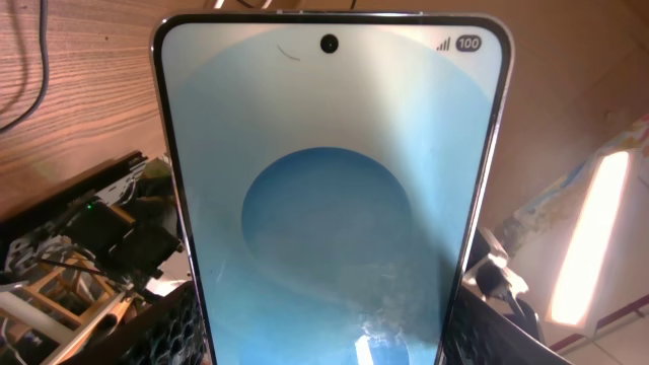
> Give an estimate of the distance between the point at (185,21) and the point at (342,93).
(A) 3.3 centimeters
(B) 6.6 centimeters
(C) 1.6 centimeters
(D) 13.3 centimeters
A
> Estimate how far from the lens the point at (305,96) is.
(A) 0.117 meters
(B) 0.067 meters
B
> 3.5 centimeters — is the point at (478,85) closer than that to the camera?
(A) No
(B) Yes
A
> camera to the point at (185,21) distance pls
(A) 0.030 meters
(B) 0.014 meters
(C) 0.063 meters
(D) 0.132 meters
C
